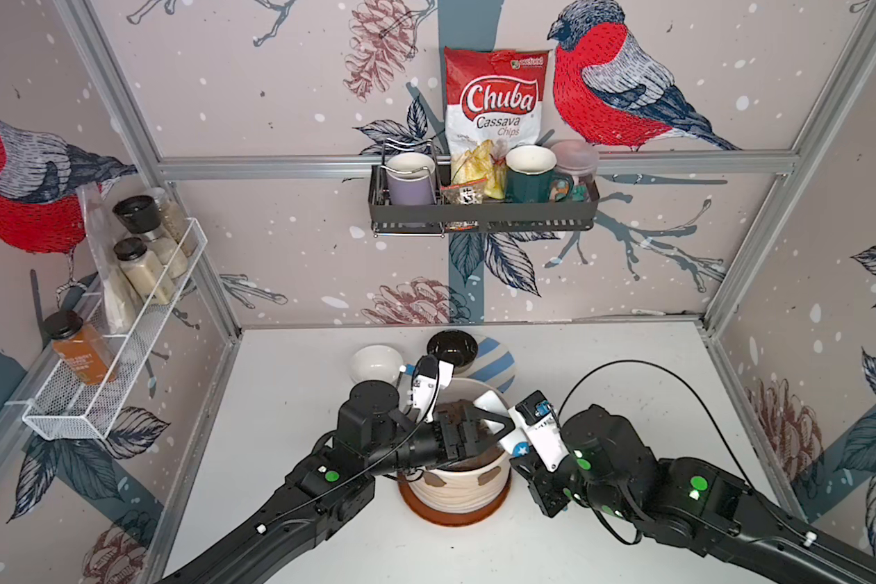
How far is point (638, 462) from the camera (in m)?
0.51
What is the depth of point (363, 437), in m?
0.56
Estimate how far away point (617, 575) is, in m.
0.85
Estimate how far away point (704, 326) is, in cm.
126.4
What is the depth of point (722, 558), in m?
0.47
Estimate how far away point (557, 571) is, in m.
0.86
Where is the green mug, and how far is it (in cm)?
(529, 178), 83.3 cm
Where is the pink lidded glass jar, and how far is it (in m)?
(583, 169), 0.851 m
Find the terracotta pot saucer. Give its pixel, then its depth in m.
(432, 516), 0.901 m
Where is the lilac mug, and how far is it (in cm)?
(410, 177), 81.7 cm
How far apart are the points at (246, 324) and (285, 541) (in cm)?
88.0
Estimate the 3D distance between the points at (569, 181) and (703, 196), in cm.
40.6
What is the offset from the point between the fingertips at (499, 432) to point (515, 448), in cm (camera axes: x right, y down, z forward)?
2.2, 2.3, -0.3
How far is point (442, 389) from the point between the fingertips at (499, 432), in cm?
9.8
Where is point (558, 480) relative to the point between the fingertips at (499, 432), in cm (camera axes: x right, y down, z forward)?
6.1, 4.6, -9.1
